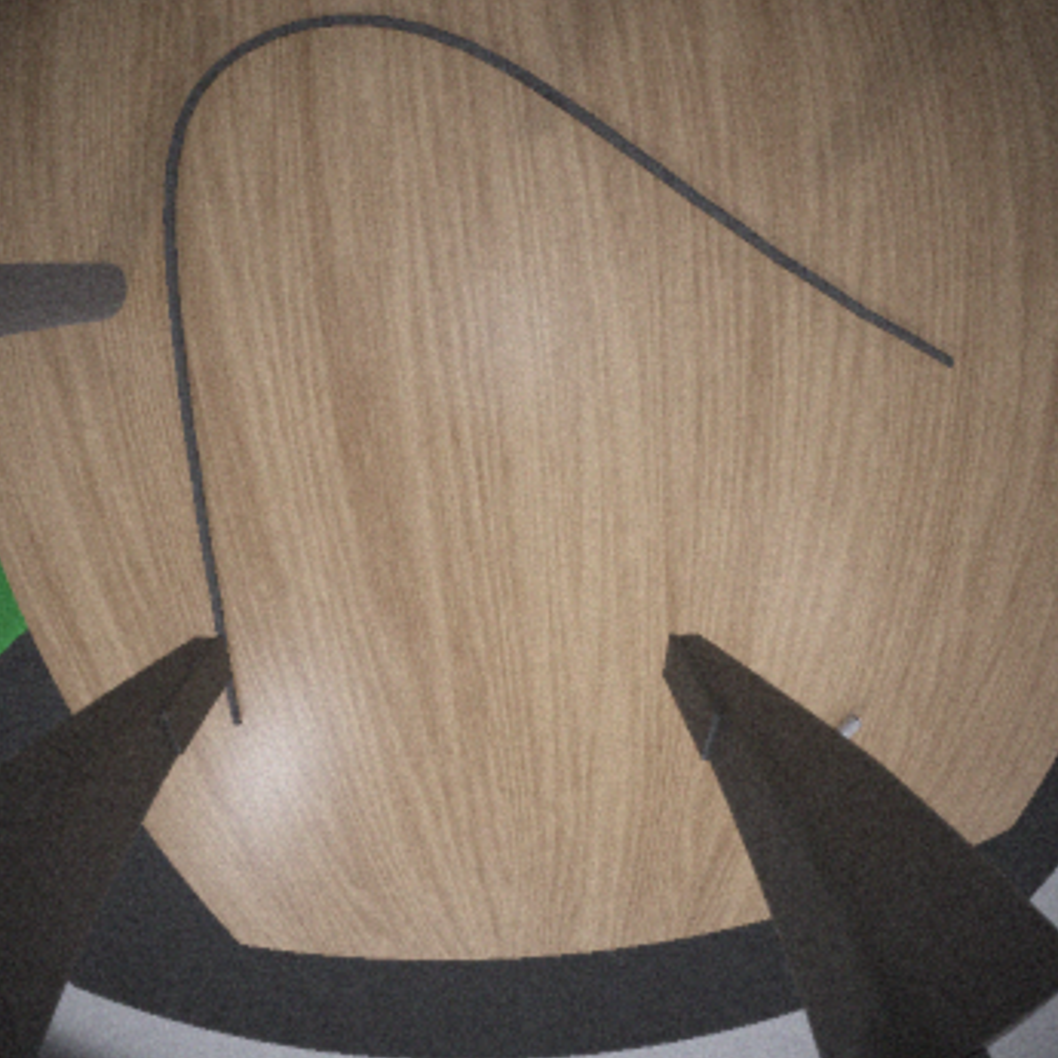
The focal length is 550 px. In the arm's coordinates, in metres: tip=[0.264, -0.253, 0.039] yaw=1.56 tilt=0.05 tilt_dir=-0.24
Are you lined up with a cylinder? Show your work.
Cylinder: pixel (32, 299)
Going straight down, the gripper lands at: (462, 495)
Error right in the picture ~ -0.134 m
Error up in the picture ~ 0.094 m
Picture right, in the arm's axes = (cos(yaw), sin(yaw)) = (cos(1.56), sin(1.56)) = (0.011, 1.000)
Picture up, in the arm's axes = (-sin(yaw), cos(yaw)) = (-1.000, 0.011)
Move = error right * picture right + error up * picture up = -0.134 * (0.011, 1.000) + 0.094 * (-1.000, 0.011) = (-0.095, -0.133) m
Goal = tip + move = (0.264, -0.253) + (-0.095, -0.133) = (0.169, -0.386) m
Length of the move = sqrt((-0.095)**2 + (-0.133)**2) = 0.163 m
Lined up (within 0.02 m)? 0.163 >= 0.02, so no
